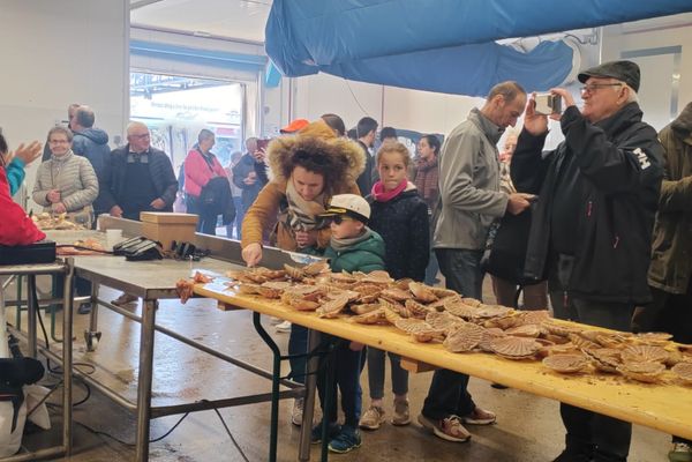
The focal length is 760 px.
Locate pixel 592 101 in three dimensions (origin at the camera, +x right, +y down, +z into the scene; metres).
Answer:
(0.83, -0.44, 2.55)

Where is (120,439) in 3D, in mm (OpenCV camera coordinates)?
(-933, 862, 3145)

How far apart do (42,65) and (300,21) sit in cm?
365

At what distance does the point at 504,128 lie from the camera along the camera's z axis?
3.27 meters

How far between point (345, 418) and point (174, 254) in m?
1.00

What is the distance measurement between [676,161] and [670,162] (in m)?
0.02

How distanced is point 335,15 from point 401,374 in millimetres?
2437

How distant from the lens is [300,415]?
3.34 m

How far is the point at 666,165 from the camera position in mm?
2900

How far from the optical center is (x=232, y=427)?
333 centimetres

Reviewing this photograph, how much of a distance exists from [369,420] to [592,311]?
1.23m

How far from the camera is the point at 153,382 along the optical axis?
390cm

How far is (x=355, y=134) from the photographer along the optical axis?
21.4ft

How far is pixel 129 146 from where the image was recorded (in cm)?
573

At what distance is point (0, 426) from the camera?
9.03 feet

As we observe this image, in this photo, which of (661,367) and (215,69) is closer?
(661,367)

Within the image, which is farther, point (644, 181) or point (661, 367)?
point (644, 181)

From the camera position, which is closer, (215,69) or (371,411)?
(371,411)

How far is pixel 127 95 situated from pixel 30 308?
4.80m

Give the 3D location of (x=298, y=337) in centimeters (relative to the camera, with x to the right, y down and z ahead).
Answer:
(-20, 43, 310)

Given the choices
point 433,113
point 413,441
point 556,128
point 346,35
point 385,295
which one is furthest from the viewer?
point 433,113

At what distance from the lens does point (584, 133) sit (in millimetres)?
2334

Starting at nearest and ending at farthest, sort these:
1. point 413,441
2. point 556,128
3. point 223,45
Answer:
point 413,441
point 556,128
point 223,45
